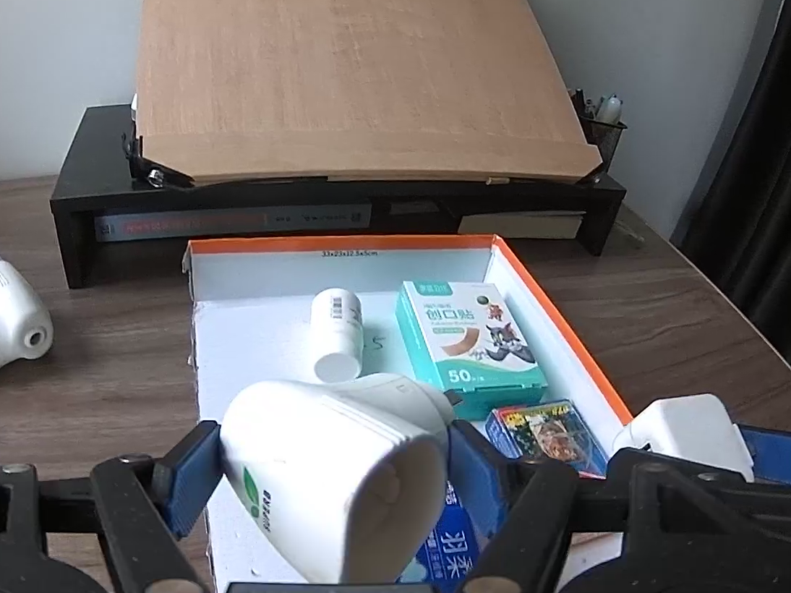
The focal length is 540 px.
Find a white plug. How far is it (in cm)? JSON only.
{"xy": [338, 467], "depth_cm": 10.7}
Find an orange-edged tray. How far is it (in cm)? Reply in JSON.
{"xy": [549, 314], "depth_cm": 33.1}
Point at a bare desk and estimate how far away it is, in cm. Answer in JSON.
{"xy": [85, 387], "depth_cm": 29.6}
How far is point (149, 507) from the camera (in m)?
0.082
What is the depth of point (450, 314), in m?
0.334
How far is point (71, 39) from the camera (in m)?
0.428
